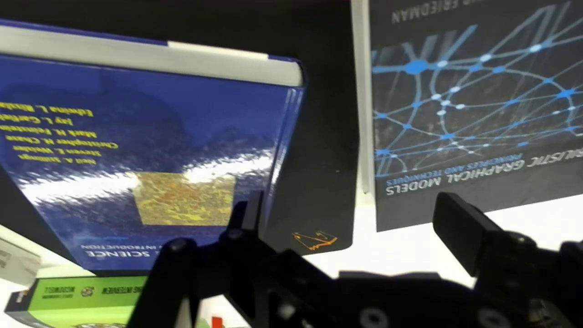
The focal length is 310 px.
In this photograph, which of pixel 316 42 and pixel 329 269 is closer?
pixel 316 42

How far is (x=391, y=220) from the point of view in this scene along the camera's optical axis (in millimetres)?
291

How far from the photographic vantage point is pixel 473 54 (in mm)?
158

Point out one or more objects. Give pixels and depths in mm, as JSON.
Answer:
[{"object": "black mat", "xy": [323, 159], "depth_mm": 287}]

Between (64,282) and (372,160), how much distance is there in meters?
0.474

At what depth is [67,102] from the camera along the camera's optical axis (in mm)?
171

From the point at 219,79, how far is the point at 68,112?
0.291 ft

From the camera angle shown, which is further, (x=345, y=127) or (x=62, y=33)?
(x=345, y=127)

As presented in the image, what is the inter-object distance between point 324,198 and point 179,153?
0.179 meters

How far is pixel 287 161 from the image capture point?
0.937ft

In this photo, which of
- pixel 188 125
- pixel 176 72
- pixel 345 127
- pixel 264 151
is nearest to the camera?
pixel 176 72

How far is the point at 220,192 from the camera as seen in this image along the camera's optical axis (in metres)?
0.251

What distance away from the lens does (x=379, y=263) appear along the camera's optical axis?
20.63 inches

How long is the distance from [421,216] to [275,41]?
0.208 meters

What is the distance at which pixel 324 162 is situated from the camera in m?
0.292

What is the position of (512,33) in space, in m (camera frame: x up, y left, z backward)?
(0.063, -0.109, -0.151)

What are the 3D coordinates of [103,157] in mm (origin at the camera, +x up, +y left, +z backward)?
(4, 122, -207)

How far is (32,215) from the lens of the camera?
12.53 inches
